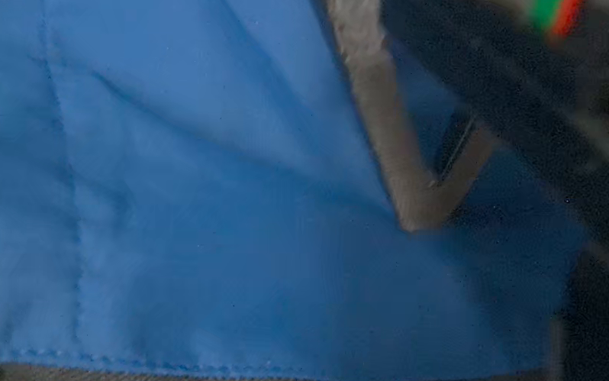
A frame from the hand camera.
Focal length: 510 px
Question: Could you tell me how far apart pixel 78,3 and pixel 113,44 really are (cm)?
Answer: 2 cm

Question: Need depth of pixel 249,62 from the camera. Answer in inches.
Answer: 6 in

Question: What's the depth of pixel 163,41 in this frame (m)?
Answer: 0.15 m

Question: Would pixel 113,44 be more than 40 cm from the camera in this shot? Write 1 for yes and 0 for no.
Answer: 0

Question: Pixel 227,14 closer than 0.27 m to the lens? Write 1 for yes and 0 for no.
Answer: 1

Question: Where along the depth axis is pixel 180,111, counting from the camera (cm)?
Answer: 14 cm

